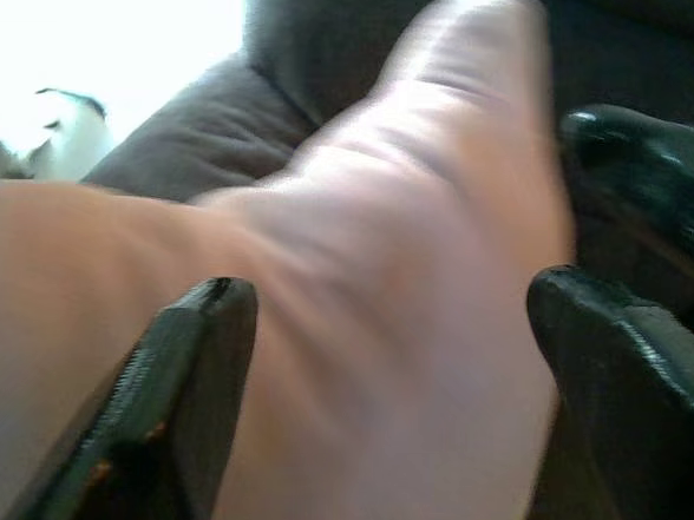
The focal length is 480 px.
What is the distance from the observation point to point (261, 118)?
508mm

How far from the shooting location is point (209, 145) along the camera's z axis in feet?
1.516

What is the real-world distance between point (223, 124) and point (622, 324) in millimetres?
473

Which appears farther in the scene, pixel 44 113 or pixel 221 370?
pixel 44 113

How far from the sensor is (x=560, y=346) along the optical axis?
91mm

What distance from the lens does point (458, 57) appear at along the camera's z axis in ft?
0.962

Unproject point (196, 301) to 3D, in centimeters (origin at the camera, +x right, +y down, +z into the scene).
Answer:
(-2.6, 0.7, 8.4)

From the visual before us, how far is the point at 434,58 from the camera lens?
295 millimetres

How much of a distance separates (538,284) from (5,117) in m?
1.054

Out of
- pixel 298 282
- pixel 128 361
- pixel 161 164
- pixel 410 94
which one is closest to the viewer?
pixel 128 361

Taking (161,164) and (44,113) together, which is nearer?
(161,164)

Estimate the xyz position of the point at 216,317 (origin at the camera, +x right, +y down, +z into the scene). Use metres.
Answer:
(-0.021, 0.009, 0.079)

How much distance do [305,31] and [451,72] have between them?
0.842ft

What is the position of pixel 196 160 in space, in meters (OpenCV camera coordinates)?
(-0.138, -0.091, 0.443)

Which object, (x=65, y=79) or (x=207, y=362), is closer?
(x=207, y=362)

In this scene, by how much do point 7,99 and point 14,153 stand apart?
144mm

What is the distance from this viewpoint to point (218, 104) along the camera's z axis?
506 mm

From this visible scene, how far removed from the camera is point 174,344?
7.0 centimetres

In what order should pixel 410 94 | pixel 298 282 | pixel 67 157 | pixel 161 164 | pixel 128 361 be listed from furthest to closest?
pixel 67 157 > pixel 161 164 > pixel 410 94 > pixel 298 282 > pixel 128 361

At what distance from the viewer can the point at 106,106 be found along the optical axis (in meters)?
0.903

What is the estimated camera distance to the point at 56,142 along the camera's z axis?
0.858 metres

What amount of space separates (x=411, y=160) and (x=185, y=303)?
0.139 metres

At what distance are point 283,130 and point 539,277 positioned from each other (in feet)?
1.464
